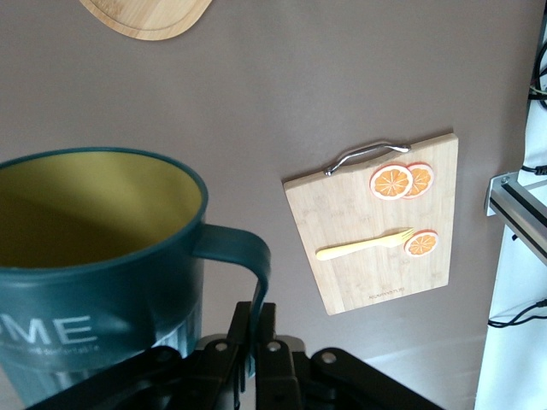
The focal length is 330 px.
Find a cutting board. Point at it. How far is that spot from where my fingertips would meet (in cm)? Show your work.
Where the fingertips would meet: at (255, 333), depth ≈ 16.4 cm
Cutting board: at (335, 208), depth ≈ 48.3 cm
Ahead = object depth - fingertip depth = 48.3 - 16.4 = 31.9 cm
Right of the fingertips ≈ 9.7 cm
Down from the fingertips ≈ -6.2 cm
Distance = sqrt(ahead^2 + right^2 + down^2) = sqrt(31.9^2 + 9.7^2 + (-6.2)^2) = 33.9 cm
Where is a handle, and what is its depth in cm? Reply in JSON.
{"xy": [220, 243], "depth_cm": 11.7}
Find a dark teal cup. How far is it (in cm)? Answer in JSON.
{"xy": [107, 239], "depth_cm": 17.2}
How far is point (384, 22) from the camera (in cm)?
34.9
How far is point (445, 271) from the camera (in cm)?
60.6
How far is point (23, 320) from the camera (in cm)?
9.4
